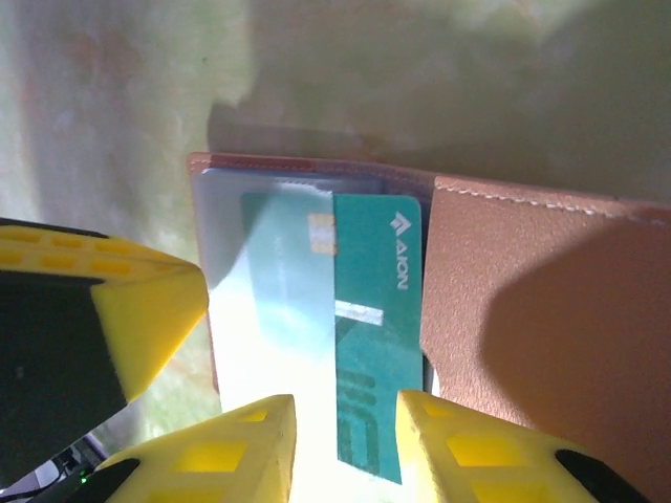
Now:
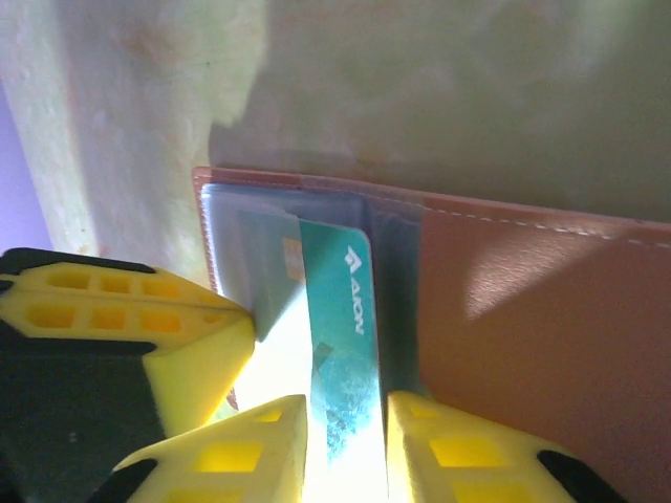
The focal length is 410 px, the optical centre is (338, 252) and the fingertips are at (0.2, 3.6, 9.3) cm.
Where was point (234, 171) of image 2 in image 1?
[238, 156]
